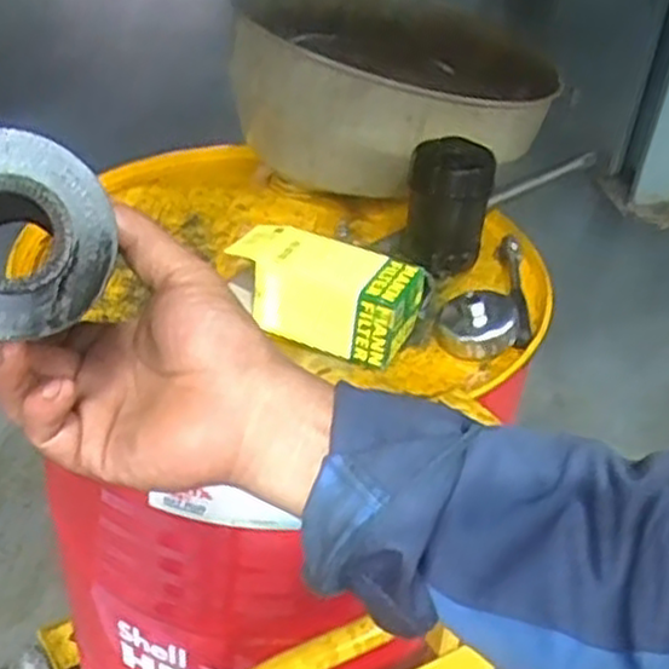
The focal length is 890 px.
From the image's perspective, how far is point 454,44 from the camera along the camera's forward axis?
1.25m

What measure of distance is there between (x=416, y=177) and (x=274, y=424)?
61.4 cm

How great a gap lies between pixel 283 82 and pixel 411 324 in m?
0.32

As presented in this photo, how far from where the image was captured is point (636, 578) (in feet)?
1.21

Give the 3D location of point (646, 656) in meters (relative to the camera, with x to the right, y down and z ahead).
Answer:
(0.131, 0.135, 0.370)

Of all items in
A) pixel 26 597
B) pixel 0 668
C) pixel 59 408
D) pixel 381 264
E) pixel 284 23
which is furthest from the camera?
pixel 26 597

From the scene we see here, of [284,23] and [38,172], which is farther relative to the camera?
[284,23]

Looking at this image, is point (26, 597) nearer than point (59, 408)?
No

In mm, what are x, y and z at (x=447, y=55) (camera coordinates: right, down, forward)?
(156, -387, 1272)

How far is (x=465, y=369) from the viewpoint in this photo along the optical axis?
2.831 ft

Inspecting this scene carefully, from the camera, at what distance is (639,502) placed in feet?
1.24

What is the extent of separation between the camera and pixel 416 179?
93.8cm

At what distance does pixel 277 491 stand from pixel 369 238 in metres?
0.74

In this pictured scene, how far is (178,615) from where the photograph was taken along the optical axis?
2.995 feet

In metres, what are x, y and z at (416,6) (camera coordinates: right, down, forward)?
(0.105, -0.421, 1.184)

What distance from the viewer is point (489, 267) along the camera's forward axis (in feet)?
3.33

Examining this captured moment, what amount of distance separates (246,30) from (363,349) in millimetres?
428

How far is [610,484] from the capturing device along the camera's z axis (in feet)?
1.26

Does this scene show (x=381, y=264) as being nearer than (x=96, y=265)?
No

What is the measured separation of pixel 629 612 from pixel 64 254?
26.8cm

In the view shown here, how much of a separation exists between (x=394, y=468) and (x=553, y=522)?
0.227 feet

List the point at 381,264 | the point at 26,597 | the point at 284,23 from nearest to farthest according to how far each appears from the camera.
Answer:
the point at 381,264 → the point at 284,23 → the point at 26,597

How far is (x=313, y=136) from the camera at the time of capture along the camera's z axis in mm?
1000
